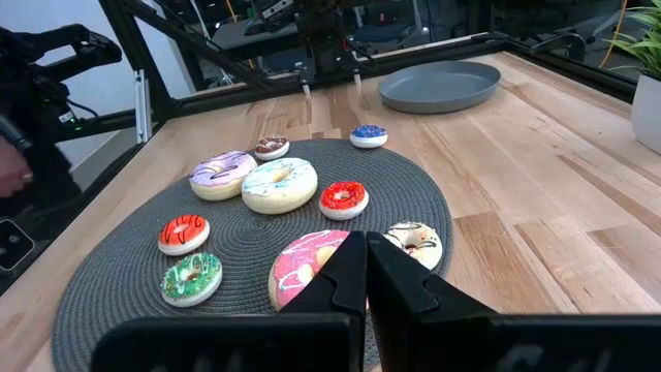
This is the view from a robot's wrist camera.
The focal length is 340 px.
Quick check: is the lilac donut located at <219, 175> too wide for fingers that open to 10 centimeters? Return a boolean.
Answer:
False
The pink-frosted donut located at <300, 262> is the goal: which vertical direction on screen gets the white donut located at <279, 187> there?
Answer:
Down.
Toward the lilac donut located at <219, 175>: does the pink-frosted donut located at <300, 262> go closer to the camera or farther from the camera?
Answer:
Farther.
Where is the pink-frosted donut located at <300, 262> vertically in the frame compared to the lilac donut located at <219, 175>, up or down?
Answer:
Down.
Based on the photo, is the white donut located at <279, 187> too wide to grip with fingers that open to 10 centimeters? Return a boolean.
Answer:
False
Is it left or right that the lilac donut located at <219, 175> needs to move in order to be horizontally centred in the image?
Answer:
Right.
